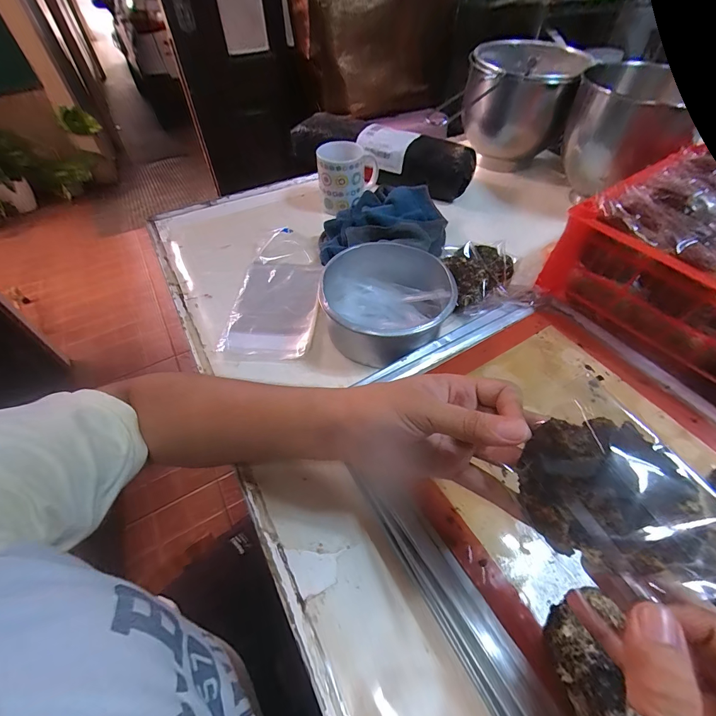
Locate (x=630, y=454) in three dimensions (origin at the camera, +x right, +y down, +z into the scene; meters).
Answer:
(0.148, 0.053, 0.191)

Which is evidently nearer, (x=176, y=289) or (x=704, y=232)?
(x=704, y=232)

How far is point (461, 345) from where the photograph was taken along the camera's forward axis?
41.1 centimetres

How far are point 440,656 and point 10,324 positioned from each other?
5.282ft

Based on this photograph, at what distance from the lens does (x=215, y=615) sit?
1.617 ft

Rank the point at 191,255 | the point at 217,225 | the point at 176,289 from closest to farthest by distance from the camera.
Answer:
1. the point at 176,289
2. the point at 191,255
3. the point at 217,225

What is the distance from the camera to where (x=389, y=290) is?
479mm

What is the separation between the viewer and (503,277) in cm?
50.1

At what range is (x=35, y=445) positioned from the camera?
245mm

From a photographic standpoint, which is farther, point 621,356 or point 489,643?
point 621,356

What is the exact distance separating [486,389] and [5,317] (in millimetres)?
1629

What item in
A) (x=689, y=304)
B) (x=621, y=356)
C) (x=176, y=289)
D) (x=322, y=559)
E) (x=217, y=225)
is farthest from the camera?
(x=217, y=225)

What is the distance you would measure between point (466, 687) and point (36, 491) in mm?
326

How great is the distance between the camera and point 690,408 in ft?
1.189

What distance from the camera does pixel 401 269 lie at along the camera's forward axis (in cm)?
48.5

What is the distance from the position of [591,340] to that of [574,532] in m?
0.293

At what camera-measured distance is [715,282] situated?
338 mm

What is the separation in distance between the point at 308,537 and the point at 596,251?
1.438 feet

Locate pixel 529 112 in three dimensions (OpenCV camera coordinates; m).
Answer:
(0.340, -0.488, 0.700)

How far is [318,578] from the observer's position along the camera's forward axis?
29.8 centimetres

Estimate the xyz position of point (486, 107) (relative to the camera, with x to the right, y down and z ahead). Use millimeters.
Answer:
(261, -510, 716)

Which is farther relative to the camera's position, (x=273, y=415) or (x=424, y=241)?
(x=424, y=241)

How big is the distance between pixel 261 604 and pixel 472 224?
0.713 metres
